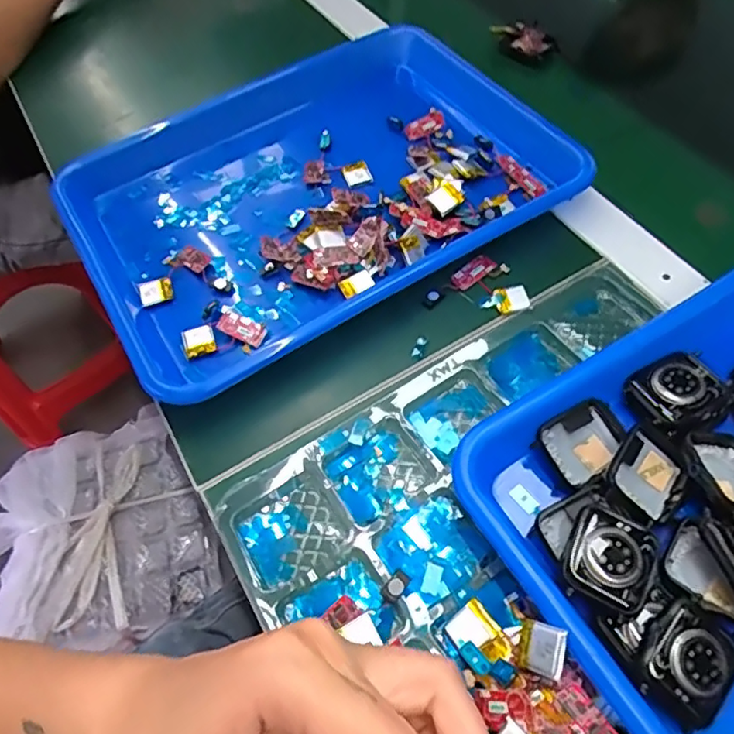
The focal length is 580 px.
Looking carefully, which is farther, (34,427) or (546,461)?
(34,427)

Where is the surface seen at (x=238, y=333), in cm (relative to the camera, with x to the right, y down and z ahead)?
(-7.9, -2.1, 36.0)

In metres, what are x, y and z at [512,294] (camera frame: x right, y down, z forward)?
(0.090, -0.045, 0.364)

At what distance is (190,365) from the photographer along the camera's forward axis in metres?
0.361

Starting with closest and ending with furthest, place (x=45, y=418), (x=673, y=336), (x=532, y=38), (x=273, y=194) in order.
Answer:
(x=673, y=336) → (x=273, y=194) → (x=532, y=38) → (x=45, y=418)

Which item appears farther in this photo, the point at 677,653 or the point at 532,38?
the point at 532,38

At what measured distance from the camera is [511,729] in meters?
0.219

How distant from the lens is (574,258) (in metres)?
0.383

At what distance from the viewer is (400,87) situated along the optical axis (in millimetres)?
502

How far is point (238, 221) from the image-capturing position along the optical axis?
42.5cm

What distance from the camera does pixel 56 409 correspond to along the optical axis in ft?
4.160

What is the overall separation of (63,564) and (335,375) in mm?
690

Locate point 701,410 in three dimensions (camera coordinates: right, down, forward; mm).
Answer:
(163, 21, 285)

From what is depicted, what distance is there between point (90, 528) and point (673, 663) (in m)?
0.838

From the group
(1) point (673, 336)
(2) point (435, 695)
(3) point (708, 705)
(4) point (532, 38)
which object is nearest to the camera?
(2) point (435, 695)

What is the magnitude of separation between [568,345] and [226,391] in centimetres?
20.1

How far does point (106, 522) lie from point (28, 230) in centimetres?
45.7

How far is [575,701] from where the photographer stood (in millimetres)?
224

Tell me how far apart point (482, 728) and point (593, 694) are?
3.55 inches

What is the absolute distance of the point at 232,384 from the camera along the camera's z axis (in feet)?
1.074

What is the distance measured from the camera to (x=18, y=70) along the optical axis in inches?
22.67

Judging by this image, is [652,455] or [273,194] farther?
[273,194]
